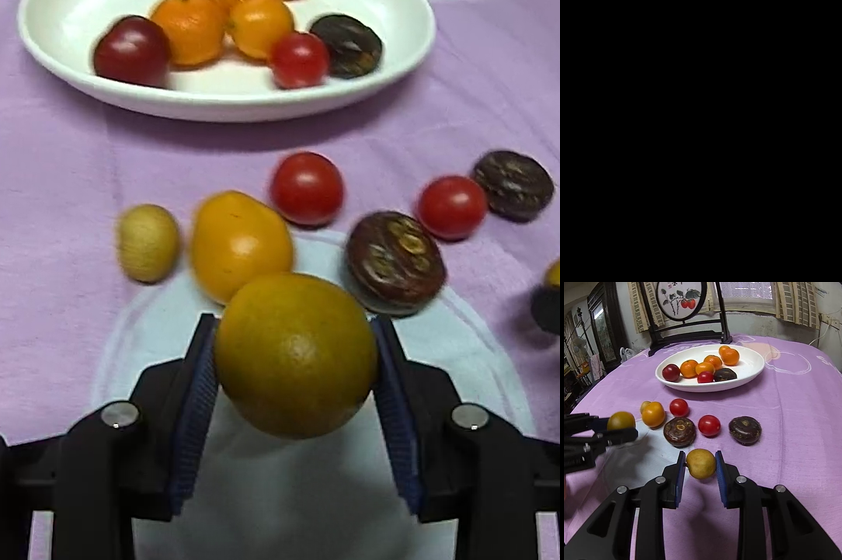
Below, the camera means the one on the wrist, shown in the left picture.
true distance the glossy orange fruit located at column 240, row 244 to the dark red plum located at column 130, row 50: 10.9 centimeters
deeper object, the dark red plum located at column 130, row 50 vs the glossy orange fruit located at column 240, row 244: the dark red plum
lens-to-point column 256, row 488 distance: 14.3 centimeters
point column 412, row 313 depth from viewpoint: 18.3 centimeters
camera-to-point column 368, row 234 distance: 17.3 centimeters
viewer distance to point column 508, row 451: 7.0 centimeters
greater camera distance (point column 129, row 269, point column 467, row 0): point column 467, row 0
